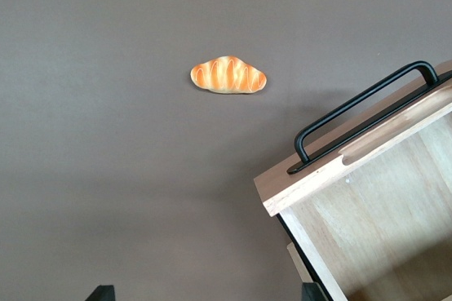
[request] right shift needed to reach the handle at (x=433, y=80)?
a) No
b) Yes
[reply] b
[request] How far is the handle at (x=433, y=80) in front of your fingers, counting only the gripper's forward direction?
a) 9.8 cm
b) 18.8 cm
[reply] b
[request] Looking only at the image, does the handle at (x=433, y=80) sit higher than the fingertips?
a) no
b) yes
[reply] b
